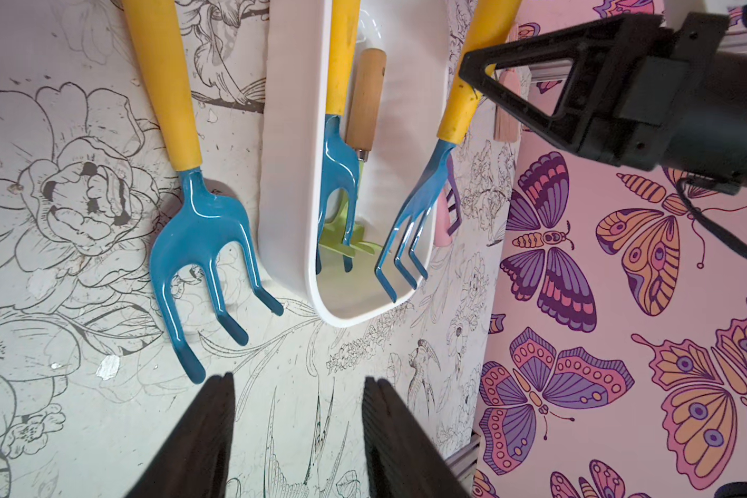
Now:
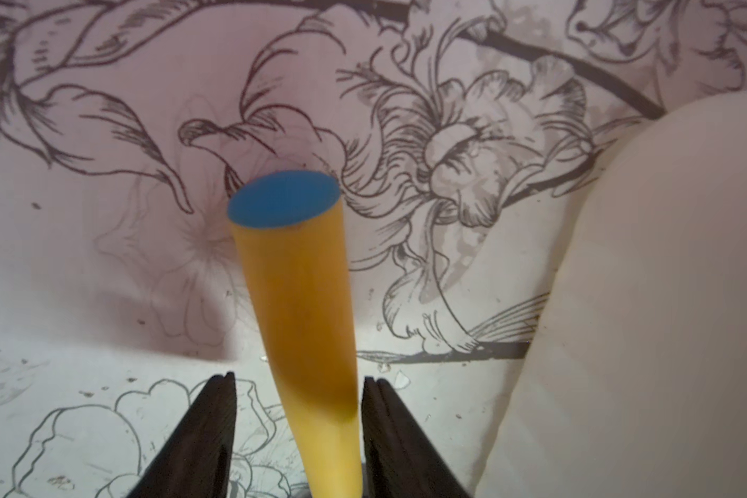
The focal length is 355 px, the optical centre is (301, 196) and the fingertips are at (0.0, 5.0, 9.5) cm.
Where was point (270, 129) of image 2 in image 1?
out of view
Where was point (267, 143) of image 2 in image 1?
out of view
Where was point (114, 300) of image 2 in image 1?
[35, 14]
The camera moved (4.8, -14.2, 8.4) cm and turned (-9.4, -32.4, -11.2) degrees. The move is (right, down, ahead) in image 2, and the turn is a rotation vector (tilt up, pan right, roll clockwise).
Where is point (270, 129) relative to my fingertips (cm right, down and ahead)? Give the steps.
Same point in image 1: out of view, so can't triangulate
Estimated depth: about 8.7 cm
Right of the camera: about -0.7 cm
Down from the camera: about -1.5 cm
From the fingertips = (right, down, depth) - fingertips = (-0.7, -1.5, 8.7) - (0.0, 5.0, 9.5) = (-0.7, -6.5, -0.8) cm
Between the fingers? no
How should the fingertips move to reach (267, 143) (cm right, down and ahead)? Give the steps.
Same point in image 1: out of view, so can't triangulate
Estimated depth: about 8.8 cm
Right of the camera = (x - centre x) * depth / focal length = (267 - 301) * 8.8 / 355 = -0.8 cm
Down from the camera = (y - centre y) * depth / focal length = (143 - 196) * 8.8 / 355 = -1.3 cm
From the fingertips = (right, down, depth) - fingertips = (-0.8, -1.3, 8.8) - (0.0, 5.0, 9.5) = (-0.8, -6.3, -0.7) cm
Between the fingers? no
